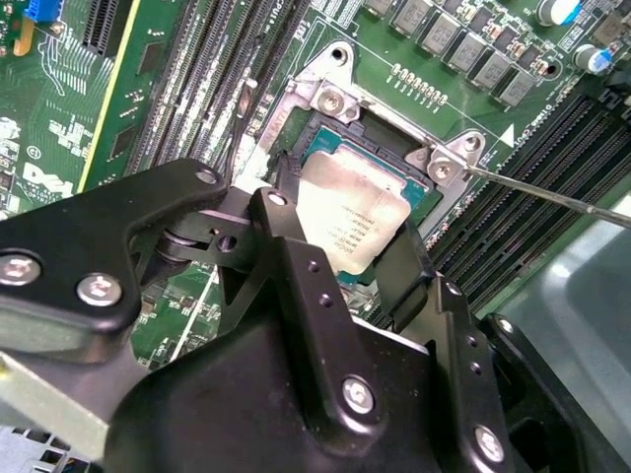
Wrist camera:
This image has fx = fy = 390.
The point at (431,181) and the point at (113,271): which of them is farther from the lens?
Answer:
the point at (431,181)
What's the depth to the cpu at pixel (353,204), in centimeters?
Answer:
14.0 centimetres
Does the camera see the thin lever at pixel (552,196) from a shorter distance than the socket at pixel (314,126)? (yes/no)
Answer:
yes
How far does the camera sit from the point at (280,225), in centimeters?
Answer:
10.3 centimetres
